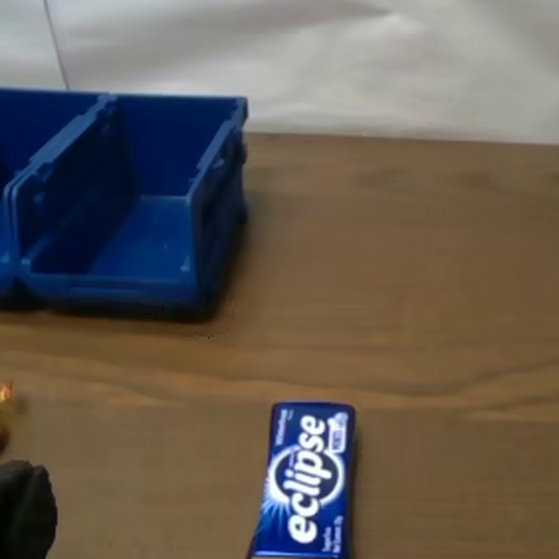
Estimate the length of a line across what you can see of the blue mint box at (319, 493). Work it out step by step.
Physical size ~ 3.5 cm
Opposite edges: (264, 492), (351, 494)
Size in the image = sqrt((351 - 264)**2 + (494 - 492)**2) = 87 px
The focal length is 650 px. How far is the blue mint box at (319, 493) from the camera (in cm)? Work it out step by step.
Distance = focal length * physical size / size in the image = 650 * 3.5 / 87 = 26.1 cm
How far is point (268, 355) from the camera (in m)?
0.359
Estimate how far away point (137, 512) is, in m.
0.275
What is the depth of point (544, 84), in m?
0.568
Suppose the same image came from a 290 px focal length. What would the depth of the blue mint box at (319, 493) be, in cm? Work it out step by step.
Distance = focal length * physical size / size in the image = 290 * 3.5 / 87 = 11.7 cm
